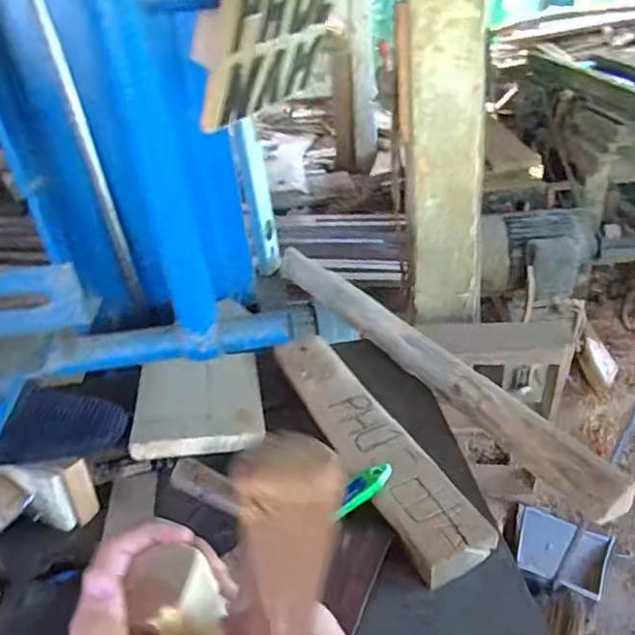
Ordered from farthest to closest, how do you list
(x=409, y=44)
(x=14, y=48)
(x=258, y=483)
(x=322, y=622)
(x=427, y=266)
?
(x=427, y=266) → (x=409, y=44) → (x=14, y=48) → (x=322, y=622) → (x=258, y=483)

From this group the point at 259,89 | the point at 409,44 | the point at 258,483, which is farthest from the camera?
the point at 409,44

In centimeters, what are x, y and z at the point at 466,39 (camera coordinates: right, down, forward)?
(27.7, -50.7, 107.3)

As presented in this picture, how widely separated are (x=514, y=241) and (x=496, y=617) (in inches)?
47.26

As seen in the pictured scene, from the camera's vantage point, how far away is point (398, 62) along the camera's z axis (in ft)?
3.690

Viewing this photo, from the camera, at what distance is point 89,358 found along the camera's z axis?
1.423 ft

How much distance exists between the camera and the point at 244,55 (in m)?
0.539

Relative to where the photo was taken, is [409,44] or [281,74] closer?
[281,74]

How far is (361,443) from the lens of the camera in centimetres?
60.6

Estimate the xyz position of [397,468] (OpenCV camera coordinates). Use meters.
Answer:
(0.082, 0.155, 0.567)

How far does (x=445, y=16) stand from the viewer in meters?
1.058

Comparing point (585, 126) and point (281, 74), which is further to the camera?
point (585, 126)

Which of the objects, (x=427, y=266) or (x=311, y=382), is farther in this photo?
(x=427, y=266)

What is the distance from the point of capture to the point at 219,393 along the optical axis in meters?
0.747

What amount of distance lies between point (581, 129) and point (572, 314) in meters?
0.597

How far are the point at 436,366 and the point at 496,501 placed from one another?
84.0cm

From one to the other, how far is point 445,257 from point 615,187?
2.841 ft

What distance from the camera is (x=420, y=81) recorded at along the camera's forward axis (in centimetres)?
110.9

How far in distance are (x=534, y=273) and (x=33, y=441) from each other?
1.215 meters

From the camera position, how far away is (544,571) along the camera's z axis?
126.7 cm

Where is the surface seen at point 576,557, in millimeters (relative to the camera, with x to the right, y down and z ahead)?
(610, 567, 1261)

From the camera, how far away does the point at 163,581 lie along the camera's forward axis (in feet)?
1.048

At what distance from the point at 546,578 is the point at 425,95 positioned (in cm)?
106.3
